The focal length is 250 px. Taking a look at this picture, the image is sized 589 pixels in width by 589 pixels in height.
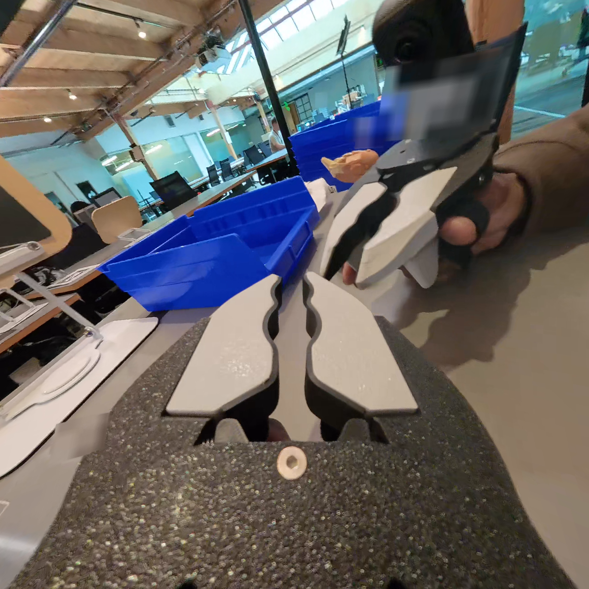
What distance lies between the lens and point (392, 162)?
0.188 meters

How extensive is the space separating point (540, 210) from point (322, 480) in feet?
0.894

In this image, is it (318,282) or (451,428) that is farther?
(318,282)

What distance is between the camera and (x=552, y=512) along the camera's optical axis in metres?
0.104

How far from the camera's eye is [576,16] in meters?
3.250

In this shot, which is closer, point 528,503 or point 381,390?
point 381,390

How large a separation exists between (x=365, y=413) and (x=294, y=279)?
0.287 metres

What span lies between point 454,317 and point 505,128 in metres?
1.556

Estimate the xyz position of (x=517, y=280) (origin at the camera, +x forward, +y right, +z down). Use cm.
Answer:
(20.7, 18.7, -1.2)

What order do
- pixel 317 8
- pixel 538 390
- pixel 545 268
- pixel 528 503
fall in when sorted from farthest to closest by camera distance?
pixel 317 8 > pixel 545 268 > pixel 538 390 > pixel 528 503

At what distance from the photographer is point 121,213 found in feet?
5.619

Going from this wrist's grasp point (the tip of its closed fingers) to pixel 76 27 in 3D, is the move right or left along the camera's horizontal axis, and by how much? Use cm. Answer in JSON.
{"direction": "left", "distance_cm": 337.7}

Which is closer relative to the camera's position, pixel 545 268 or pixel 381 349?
pixel 381 349

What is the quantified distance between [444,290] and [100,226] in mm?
2000

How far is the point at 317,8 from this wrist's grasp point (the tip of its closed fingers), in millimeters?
7499

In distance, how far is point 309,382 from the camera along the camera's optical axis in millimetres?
73

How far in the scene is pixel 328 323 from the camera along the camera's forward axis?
0.092 m

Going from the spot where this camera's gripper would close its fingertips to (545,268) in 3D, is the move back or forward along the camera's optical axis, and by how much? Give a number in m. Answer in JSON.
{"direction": "forward", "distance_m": 0.062}

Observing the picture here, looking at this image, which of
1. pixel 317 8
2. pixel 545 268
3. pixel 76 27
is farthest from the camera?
pixel 317 8

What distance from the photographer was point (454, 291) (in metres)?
0.223

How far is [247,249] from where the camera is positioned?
0.852 ft

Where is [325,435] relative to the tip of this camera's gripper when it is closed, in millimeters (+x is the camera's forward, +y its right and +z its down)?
(17, 21, 101)

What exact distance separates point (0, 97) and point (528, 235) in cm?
791.9

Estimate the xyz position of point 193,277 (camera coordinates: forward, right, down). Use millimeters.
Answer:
(324, -132, -22)

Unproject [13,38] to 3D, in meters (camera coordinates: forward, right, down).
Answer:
(3.241, -3.687, -3.353)

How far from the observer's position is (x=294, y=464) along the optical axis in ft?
0.171

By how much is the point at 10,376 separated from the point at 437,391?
2359mm
